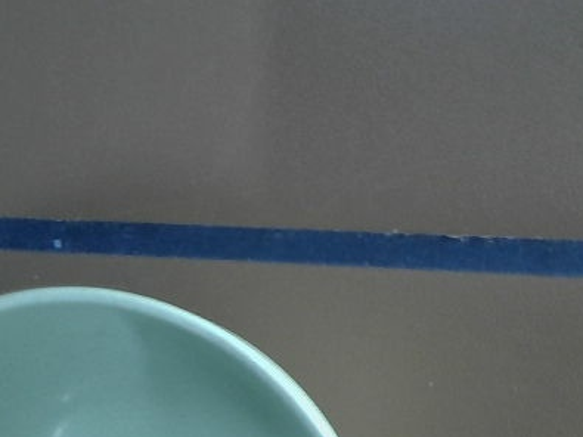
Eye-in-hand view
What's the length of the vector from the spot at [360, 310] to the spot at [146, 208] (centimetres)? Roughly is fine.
Roughly 7 centimetres
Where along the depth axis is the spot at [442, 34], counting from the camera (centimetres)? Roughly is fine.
Roughly 19 centimetres
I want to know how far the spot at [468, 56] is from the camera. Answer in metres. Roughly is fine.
Roughly 0.19 metres
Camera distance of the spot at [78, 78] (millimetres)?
Roughly 207 millimetres
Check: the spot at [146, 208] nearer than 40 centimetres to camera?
Yes
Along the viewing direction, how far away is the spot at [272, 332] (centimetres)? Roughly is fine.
Roughly 19 centimetres
